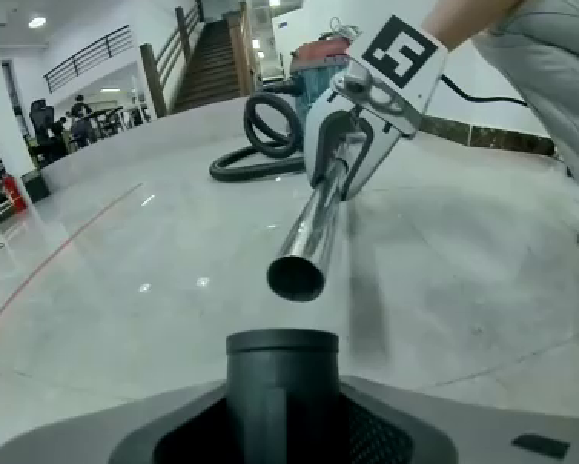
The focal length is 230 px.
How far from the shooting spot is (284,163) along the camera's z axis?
0.670 meters

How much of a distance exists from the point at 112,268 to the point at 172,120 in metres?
1.829

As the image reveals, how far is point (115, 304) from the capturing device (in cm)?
26.3

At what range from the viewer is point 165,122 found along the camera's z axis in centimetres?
174.0

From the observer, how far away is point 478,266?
0.249 metres

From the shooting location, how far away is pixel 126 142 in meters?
1.779

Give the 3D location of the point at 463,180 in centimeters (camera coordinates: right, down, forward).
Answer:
(44.0, -14.2, 51.9)

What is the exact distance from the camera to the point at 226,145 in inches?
57.26

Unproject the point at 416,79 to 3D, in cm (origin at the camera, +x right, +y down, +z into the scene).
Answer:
(12.1, -14.9, 19.2)

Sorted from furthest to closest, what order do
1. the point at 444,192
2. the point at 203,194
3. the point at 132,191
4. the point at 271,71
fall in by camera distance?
the point at 271,71 > the point at 132,191 > the point at 203,194 > the point at 444,192

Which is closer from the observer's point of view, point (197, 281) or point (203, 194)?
point (197, 281)

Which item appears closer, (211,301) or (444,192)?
(211,301)

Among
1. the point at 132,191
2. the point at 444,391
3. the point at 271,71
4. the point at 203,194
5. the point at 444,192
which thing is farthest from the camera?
the point at 271,71

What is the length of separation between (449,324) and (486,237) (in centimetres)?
20.5

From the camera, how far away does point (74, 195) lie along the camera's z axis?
122.4cm

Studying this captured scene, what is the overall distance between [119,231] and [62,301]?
254 mm

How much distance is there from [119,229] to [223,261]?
1.292 ft

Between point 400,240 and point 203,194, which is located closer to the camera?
point 400,240

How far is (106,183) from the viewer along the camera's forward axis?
123.8 centimetres

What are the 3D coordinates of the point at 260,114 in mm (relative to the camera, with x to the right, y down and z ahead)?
(-221, -936, 1761)

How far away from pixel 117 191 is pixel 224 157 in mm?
560

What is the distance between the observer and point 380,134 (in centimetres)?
24.5

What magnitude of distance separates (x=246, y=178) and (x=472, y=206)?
57.4cm
